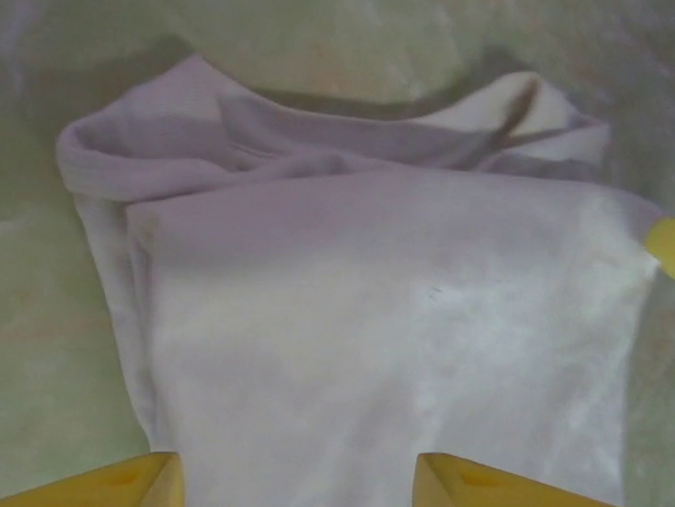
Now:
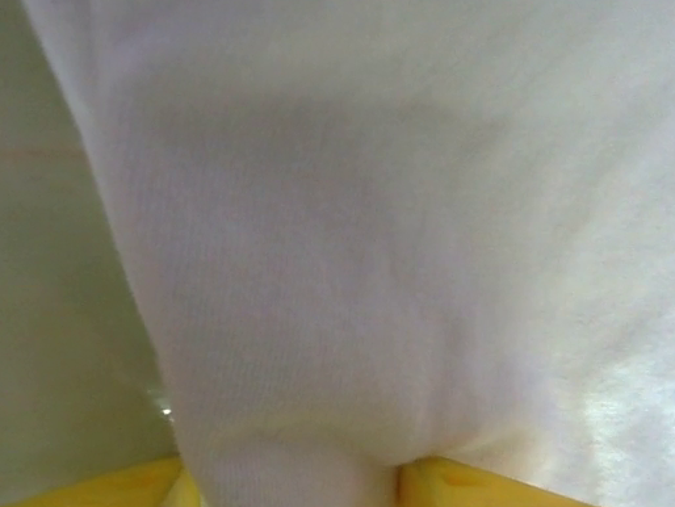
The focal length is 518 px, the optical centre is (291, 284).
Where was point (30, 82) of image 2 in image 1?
[92, 300]
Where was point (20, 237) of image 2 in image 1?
[87, 361]
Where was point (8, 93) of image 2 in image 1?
[84, 306]
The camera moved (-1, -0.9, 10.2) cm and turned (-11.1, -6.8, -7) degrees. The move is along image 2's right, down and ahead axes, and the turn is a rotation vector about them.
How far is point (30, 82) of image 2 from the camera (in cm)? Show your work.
Match in image 1: (92, 300)
Lens distortion: small
With the camera's turn undone = (92, 300) rotated by (11.1, 6.8, 7) degrees = (163, 180)
Parallax in x = 163 - 30 = 133 px
Pixels from centre = 163 - 291 = -128 px
Depth = (focal length · move right - pixels from centre · move ahead) / parallax = (518 · (-1) - (-128) · 10.2) / 133 = (-518 - (-1305.6)) / 133 = 787.6 / 133 = 5.9 cm
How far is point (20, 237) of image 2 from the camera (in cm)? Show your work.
Match in image 1: (87, 361)
Lens distortion: small
With the camera's turn undone = (87, 361) rotated by (11.1, 6.8, 7) degrees = (155, 239)
Parallax in x = 155 - 20 = 135 px
Pixels from centre = 155 - 291 = -136 px
Depth = (focal length · move right - pixels from centre · move ahead) / parallax = (518 · (-1) - (-136) · 10.2) / 135 = (-518 - (-1387.2)) / 135 = 869.2 / 135 = 6.4 cm
